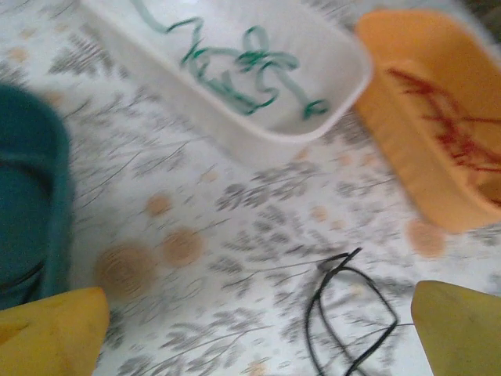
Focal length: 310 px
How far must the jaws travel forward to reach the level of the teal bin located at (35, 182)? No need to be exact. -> 127 mm
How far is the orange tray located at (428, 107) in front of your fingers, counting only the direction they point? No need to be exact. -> 293 mm
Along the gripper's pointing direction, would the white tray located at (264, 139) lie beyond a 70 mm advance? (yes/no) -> Yes
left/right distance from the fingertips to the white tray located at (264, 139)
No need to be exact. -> 6 mm right
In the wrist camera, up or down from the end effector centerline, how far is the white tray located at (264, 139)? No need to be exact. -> 11 mm up
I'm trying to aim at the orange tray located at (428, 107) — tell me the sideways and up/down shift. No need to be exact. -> 204 mm right, 2 mm up
